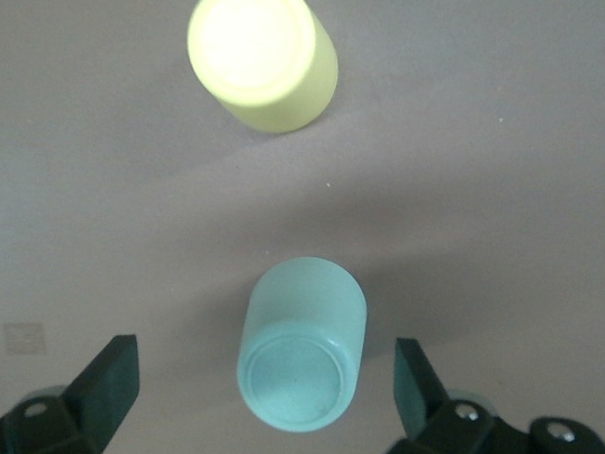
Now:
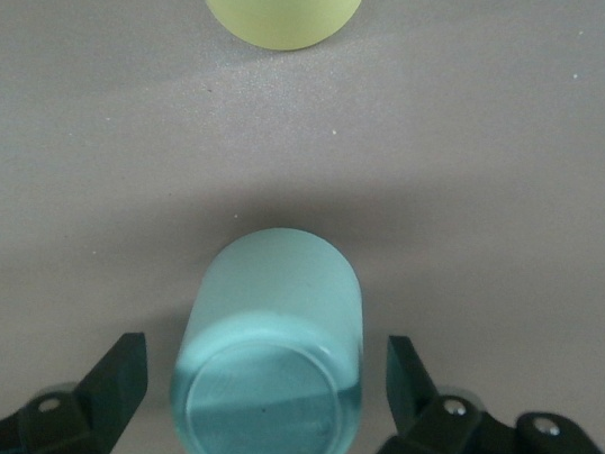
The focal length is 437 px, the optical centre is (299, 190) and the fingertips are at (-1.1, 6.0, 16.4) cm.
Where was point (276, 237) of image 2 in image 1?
[296, 264]
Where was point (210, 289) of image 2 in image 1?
[255, 305]
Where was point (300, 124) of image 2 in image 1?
[303, 181]
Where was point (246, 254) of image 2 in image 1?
[277, 279]
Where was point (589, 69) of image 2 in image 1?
[510, 113]
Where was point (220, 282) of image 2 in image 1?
[261, 301]
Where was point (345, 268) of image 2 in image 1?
[350, 282]
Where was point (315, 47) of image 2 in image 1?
[306, 127]
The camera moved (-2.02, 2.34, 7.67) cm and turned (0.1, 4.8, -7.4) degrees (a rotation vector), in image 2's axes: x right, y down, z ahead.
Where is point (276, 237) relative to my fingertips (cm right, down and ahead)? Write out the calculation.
Same point in image 1: (296, 264)
Lens distortion: small
With the camera's turn undone = (296, 264) rotated by (-0.1, -4.8, 7.4) degrees = (250, 262)
Disparity in x = 250 - 276 = -26 px
Pixels from centre = 250 - 299 = -49 px
Depth = (focal length * move right - pixels from centre * move ahead) / disparity = (437 * (-2.02) - (-49) * 7.67) / (-26) = (-882.74 - (-375.83)) / (-26) = -506.91 / (-26) = 19.5 cm
Right of the camera = (x - centre x) * depth / focal length = (276 - 299) * 19.5 / 437 = -1.0 cm
Down from the camera = (y - centre y) * depth / focal length = (237 - 190) * 19.5 / 437 = 2.1 cm
Offset = (right, down, depth) - fingertips = (-1.0, 2.1, 19.5) - (-1.1, 6.0, 16.4) = (0.1, -3.9, 3.1) cm
If I closed now, would that point be between the fingertips? no
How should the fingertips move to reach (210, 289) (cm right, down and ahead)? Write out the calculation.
Same point in image 1: (255, 305)
Lens distortion: small
With the camera's turn undone = (255, 305) rotated by (-0.1, -4.8, 7.4) degrees = (203, 298)
Disparity in y = 298 - 289 = 9 px, too small to triangulate
Estimated depth ≈ 16.2 cm
Right of the camera = (x - centre x) * depth / focal length = (210 - 299) * 16.2 / 437 = -3.3 cm
Down from the camera = (y - centre y) * depth / focal length = (289 - 190) * 16.2 / 437 = 3.7 cm
Offset = (right, down, depth) - fingertips = (-3.3, 3.7, 16.2) - (-1.1, 6.0, 16.4) = (-2.2, -2.3, -0.2) cm
If I closed now, would that point be between the fingertips? no
